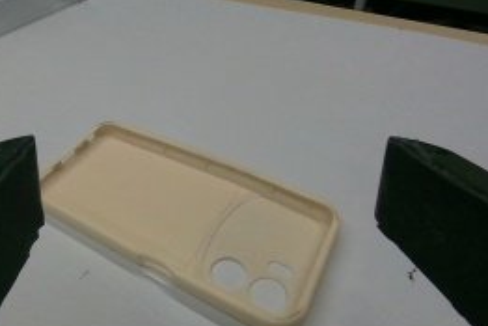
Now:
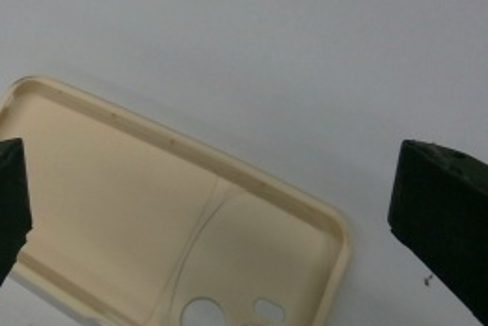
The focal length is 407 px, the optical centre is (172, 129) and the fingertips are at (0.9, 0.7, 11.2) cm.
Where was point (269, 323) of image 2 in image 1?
[280, 277]
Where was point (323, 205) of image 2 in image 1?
[319, 199]
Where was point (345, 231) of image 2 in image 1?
[334, 214]
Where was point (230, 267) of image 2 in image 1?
[249, 240]
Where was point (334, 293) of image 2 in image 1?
[330, 259]
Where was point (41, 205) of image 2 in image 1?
[108, 198]
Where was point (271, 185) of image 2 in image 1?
[280, 187]
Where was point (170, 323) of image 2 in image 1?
[202, 273]
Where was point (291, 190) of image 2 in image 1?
[294, 191]
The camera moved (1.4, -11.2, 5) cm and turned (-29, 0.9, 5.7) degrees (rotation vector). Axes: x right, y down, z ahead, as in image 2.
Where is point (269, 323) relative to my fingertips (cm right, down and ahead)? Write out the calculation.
Same point in image 1: (280, 277)
Lens distortion: small
Corrected for the turn = (280, 277) rotated by (29, -0.9, -5.7) degrees = (272, 54)
Shift in y = 54 - 323 = -269 px
Pixels from centre = 54 - 129 = -75 px
Depth = (focal length * move down - pixels from centre * move ahead) / shift = (407 * (-11.2) - (-75) * 5) / (-269) = (-4558.4 - (-375)) / (-269) = -4183.4 / (-269) = 15.6 cm
Right of the camera = (x - centre x) * depth / focal length = (269 - 172) * 15.6 / 407 = 3.7 cm
Down from the camera = (y - centre y) * depth / focal length = (323 - 129) * 15.6 / 407 = 7.4 cm
From the fingertips = (right, down, depth) - fingertips = (3.7, 7.4, 15.6) - (0.9, 0.7, 11.2) = (2.8, 6.7, 4.4) cm
Would the fingertips close on that exact spot? no
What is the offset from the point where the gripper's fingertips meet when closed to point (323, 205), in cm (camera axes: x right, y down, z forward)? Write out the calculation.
Same point in image 1: (319, 199)
Lens distortion: small
Corrected for the turn = (319, 199) rotated by (29, -0.9, -5.7) degrees = (315, -28)
Shift in y = -28 - 205 = -233 px
Pixels from centre = -28 - 129 = -157 px
Depth = (focal length * move down - pixels from centre * move ahead) / shift = (407 * (-11.2) - (-157) * 5) / (-233) = (-4558.4 - (-785)) / (-233) = -3773.4 / (-233) = 16.2 cm
Right of the camera = (x - centre x) * depth / focal length = (323 - 172) * 16.2 / 407 = 6.0 cm
Down from the camera = (y - centre y) * depth / focal length = (205 - 129) * 16.2 / 407 = 3.0 cm
From the fingertips = (right, down, depth) - fingertips = (6.0, 3.0, 16.2) - (0.9, 0.7, 11.2) = (5.1, 2.3, 5.0) cm
Would the fingertips close on that exact spot? no
